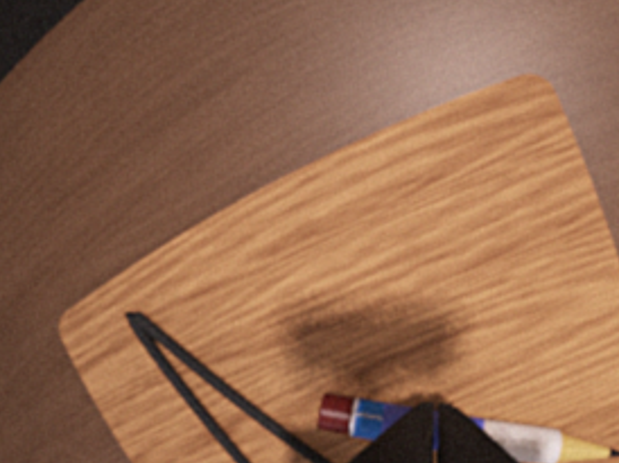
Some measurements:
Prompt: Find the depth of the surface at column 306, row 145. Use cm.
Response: It's roughly 20.2 centimetres from the lens.

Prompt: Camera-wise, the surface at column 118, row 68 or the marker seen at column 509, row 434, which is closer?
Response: The marker seen at column 509, row 434 is in front.

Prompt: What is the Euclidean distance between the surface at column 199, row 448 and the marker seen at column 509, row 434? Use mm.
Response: My estimate is 157 millimetres.

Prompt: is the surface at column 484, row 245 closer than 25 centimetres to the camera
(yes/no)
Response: Yes.

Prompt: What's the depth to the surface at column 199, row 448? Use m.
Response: Maybe 0.230 metres.

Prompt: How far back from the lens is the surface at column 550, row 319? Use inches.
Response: The surface at column 550, row 319 sits about 7.2 inches away.

